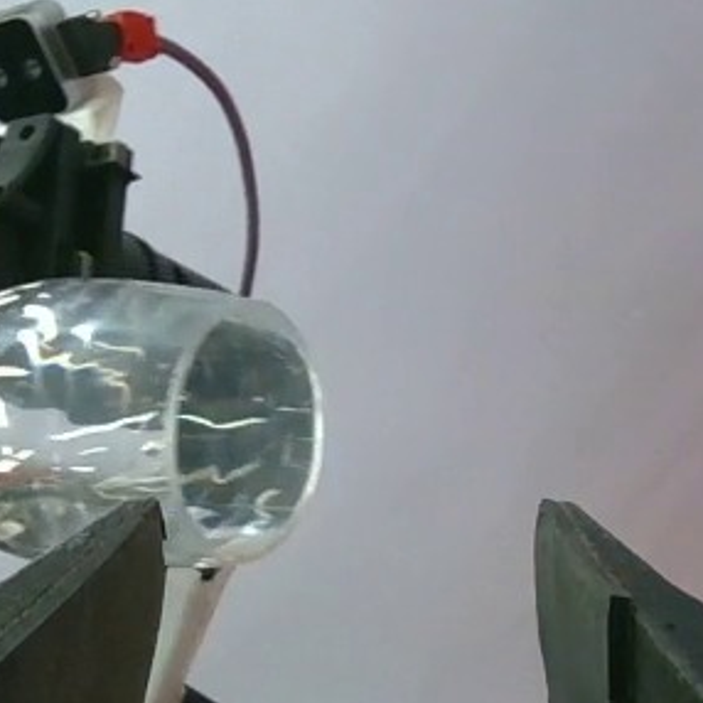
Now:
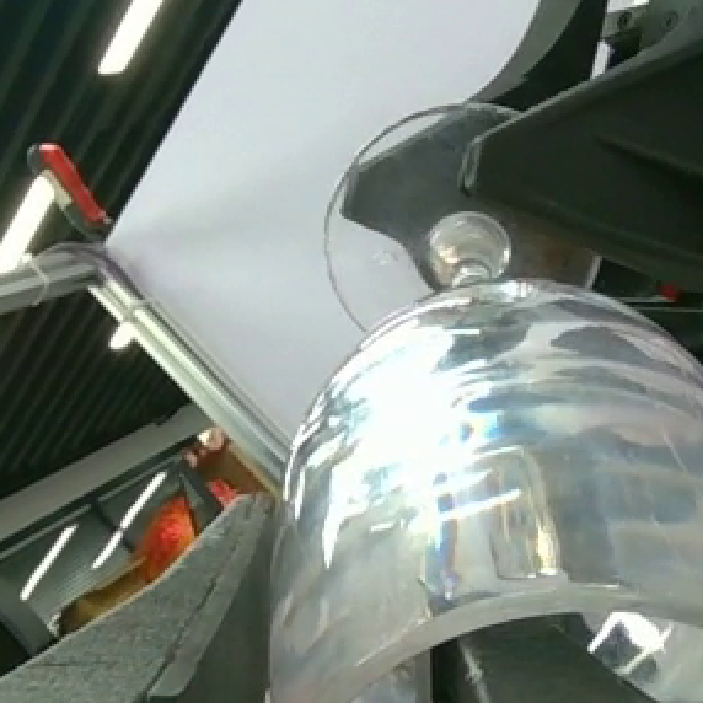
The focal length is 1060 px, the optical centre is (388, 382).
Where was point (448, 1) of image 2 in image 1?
hidden
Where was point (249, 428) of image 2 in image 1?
out of view
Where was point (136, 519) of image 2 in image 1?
out of view
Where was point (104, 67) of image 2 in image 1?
out of view
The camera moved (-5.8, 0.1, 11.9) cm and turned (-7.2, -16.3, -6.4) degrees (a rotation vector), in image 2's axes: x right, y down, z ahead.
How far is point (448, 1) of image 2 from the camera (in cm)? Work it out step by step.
Match in image 1: hidden, so can't triangulate
Depth ~ 81.1 cm
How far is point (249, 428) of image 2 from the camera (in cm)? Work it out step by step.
Match in image 1: out of view, so can't triangulate
Depth ~ 100.3 cm
